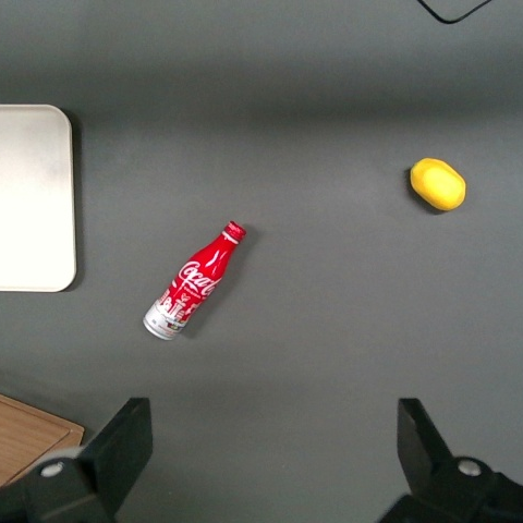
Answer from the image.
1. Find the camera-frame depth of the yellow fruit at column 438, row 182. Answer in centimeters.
About 54.5 centimeters.
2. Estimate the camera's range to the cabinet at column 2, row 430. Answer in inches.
About 22.3 inches.
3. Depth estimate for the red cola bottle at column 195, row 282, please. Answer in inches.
About 21.9 inches.
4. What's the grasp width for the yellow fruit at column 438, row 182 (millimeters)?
About 80 millimeters.
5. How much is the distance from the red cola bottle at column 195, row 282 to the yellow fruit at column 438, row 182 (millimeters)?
About 345 millimeters.
